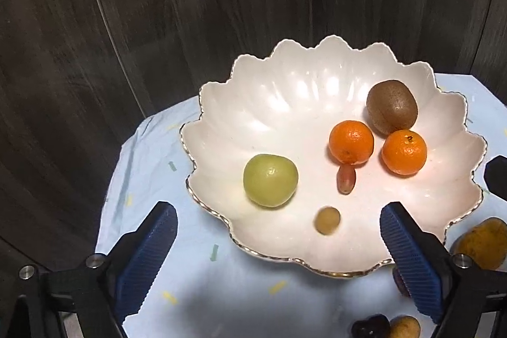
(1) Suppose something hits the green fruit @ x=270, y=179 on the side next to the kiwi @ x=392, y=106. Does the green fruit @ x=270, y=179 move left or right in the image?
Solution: left
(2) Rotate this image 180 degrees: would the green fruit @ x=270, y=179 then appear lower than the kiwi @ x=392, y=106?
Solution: no
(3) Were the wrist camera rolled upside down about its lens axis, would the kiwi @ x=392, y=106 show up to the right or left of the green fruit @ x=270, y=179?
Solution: left
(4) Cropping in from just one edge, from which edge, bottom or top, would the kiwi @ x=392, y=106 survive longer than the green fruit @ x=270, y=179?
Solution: bottom
